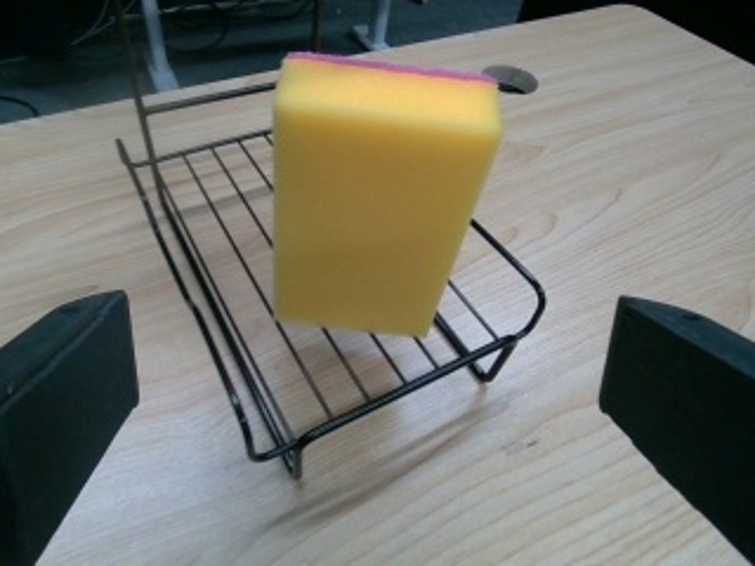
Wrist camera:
Tell me the distance from the viewpoint to the yellow sponge. Round it. 6 inches
